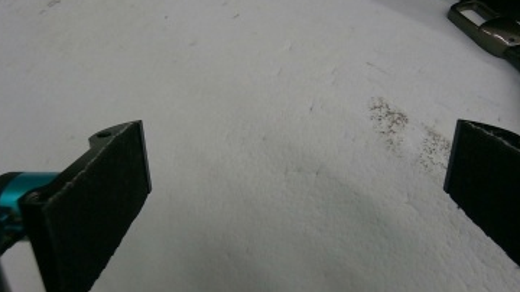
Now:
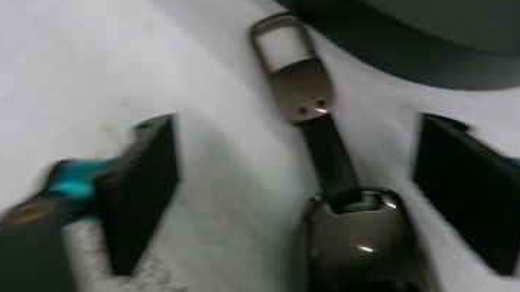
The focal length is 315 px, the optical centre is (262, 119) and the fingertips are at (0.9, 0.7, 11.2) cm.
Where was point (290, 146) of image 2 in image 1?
[499, 68]
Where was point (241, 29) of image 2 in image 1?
[440, 12]
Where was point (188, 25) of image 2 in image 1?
[403, 11]
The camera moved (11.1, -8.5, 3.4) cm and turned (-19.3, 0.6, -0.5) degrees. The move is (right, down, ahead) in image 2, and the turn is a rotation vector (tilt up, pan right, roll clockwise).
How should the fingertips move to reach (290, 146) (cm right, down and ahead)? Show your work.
Match in image 1: (499, 68)
Lens distortion: small
With the camera's turn undone = (499, 68) rotated by (19.3, -0.6, 0.5) degrees = (523, -49)
Shift in x = 523 - 290 = 233 px
Pixels from centre = 523 - 262 = 261 px
Depth = (focal length * move right - pixels from centre * move ahead) / shift = (315 * 11.1 - 261 * 3.4) / 233 = (3496.5 - 887.4) / 233 = 2609.1 / 233 = 11.2 cm
Right of the camera = (x - centre x) * depth / focal length = (290 - 262) * 11.2 / 315 = 1.0 cm
Down from the camera = (y - centre y) * depth / focal length = (146 - 119) * 11.2 / 315 = 1.0 cm
Offset = (right, down, depth) - fingertips = (1.0, 1.0, 11.2) - (0.9, 0.7, 11.2) = (0.1, 0.3, 0.0) cm
Between the fingers? yes
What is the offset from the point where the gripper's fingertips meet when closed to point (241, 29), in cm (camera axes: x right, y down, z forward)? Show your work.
Match in image 1: (440, 12)
Lens distortion: small
With the camera's turn undone = (440, 12) rotated by (19.3, -0.6, 0.5) degrees = (472, -124)
Shift in x = 472 - 241 = 231 px
Pixels from centre = 472 - 262 = 210 px
Depth = (focal length * move right - pixels from centre * move ahead) / shift = (315 * 11.1 - 210 * 3.4) / 231 = (3496.5 - 714) / 231 = 2782.5 / 231 = 12.0 cm
Right of the camera = (x - centre x) * depth / focal length = (241 - 262) * 12.0 / 315 = -0.8 cm
Down from the camera = (y - centre y) * depth / focal length = (29 - 119) * 12.0 / 315 = -3.4 cm
Offset = (right, down, depth) - fingertips = (-0.8, -3.4, 12.0) - (0.9, 0.7, 11.2) = (-1.7, -4.1, 0.8) cm
Between the fingers? no
